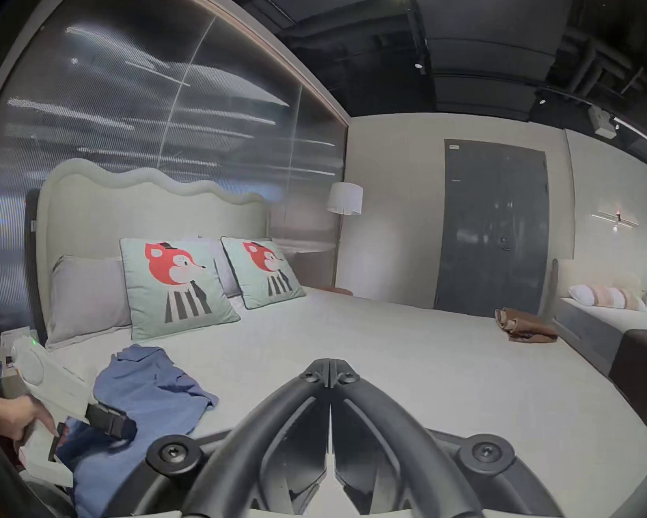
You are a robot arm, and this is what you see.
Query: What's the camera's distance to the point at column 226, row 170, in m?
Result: 1.40
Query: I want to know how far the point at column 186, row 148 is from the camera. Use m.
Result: 1.09
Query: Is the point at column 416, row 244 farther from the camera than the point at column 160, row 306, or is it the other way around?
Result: point at column 416, row 244
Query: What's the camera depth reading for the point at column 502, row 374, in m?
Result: 0.46
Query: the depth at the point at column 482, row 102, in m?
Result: 1.88
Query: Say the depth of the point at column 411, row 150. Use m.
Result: 2.62
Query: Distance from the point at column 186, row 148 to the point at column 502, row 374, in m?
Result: 1.80
